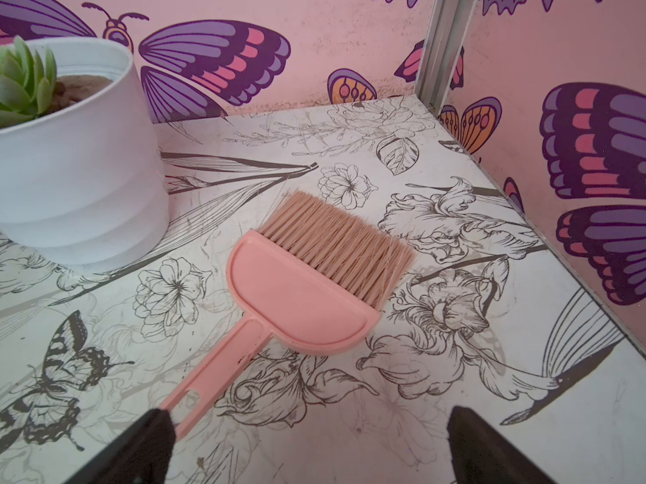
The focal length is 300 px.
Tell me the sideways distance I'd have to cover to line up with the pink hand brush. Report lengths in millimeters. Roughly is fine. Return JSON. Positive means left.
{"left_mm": -2}
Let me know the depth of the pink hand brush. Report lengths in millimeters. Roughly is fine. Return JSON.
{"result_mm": 218}
